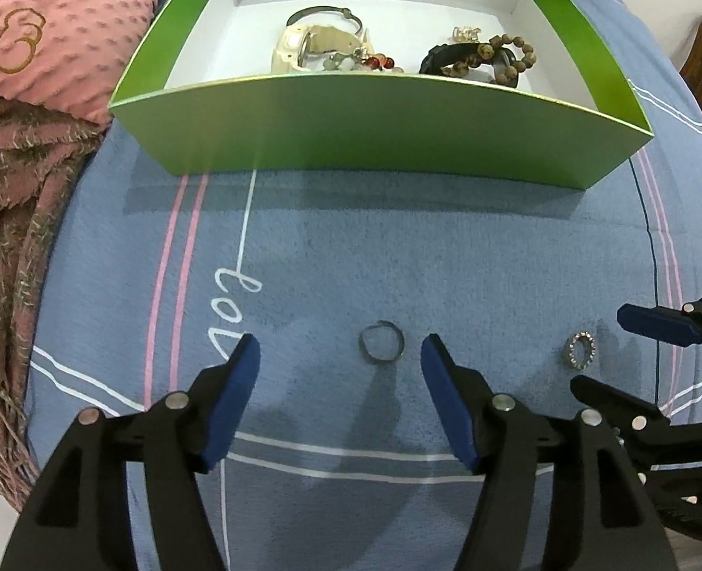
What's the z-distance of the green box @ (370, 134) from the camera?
0.133 m

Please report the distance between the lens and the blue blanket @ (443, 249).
0.159 m

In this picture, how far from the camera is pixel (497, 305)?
0.154 m

